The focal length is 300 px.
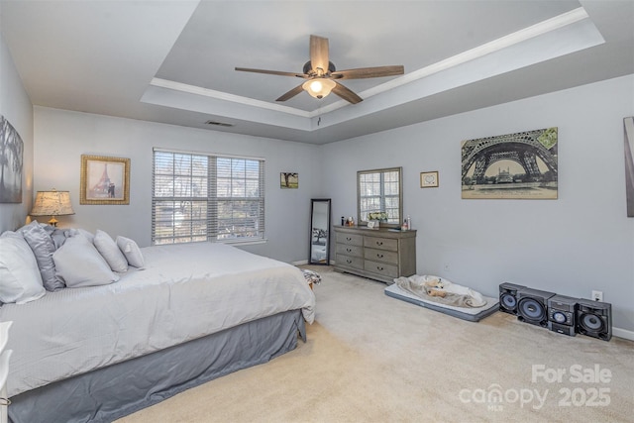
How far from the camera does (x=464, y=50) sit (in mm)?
2898

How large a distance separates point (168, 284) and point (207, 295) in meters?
0.26

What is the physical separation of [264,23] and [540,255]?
368 cm

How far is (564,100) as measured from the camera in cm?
317

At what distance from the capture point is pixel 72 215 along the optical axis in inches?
152

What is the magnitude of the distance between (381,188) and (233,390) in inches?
152

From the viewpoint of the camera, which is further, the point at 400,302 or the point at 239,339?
the point at 400,302

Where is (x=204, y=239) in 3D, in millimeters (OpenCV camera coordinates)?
(-1853, 457, 4926)

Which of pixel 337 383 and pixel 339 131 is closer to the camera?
pixel 337 383

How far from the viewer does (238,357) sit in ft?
7.45

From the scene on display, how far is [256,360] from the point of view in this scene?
91.9 inches

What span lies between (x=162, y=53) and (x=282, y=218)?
3.67 m

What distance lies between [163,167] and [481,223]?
458 cm

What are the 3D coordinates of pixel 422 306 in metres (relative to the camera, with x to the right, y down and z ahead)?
(1.25, 1.13, 3.55)

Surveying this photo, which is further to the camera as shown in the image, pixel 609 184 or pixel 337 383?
pixel 609 184

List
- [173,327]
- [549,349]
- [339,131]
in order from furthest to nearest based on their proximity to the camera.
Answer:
[339,131] > [549,349] > [173,327]

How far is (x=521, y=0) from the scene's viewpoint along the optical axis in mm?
2178

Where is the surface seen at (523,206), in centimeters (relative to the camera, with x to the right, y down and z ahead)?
(241, -6, 348)

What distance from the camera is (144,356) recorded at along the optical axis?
189 cm

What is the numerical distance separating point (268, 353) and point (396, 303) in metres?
1.88

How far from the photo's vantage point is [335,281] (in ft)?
15.3

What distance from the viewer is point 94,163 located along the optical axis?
13.0 feet

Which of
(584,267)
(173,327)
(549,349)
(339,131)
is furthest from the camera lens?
(339,131)
